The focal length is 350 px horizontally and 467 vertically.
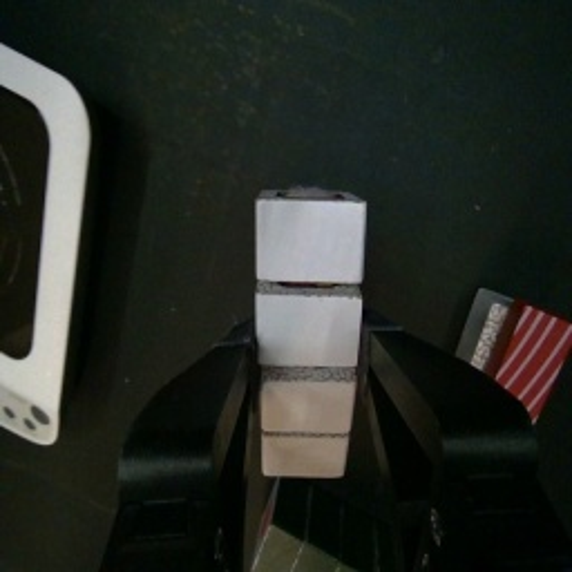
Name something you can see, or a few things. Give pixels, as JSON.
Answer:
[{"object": "white sushi roll", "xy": [311, 313]}]

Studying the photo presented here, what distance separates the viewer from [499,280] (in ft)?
0.643

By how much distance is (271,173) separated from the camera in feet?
0.664

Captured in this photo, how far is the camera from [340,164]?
0.196 meters
